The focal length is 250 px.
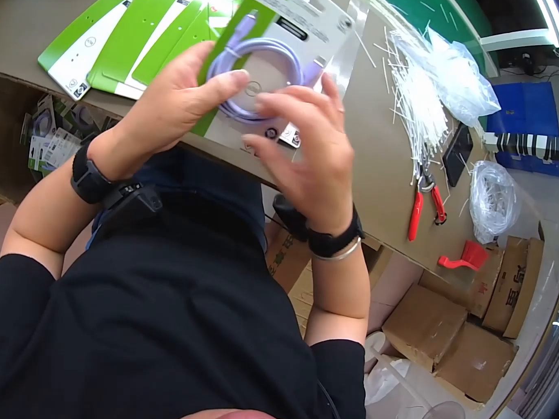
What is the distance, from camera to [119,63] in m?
0.199

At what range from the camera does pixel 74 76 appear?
182mm

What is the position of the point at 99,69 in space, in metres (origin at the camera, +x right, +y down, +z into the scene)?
(-0.191, -0.160, 0.192)

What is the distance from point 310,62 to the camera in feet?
0.651

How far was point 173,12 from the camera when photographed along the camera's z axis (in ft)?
0.681

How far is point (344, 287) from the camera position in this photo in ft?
0.979

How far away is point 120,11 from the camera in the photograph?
0.602 ft

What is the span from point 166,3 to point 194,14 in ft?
0.129

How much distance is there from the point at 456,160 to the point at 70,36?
705 millimetres

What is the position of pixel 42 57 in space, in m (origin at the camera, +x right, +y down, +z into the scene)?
(-0.269, -0.189, 0.153)

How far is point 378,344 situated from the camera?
63.37 inches

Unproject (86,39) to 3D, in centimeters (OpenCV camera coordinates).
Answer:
(-21.3, -20.6, 17.5)

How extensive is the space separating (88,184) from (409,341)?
1.851m

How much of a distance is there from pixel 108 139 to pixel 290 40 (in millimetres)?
179

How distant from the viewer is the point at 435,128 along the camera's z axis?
38.8 cm

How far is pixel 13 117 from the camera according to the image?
366 mm
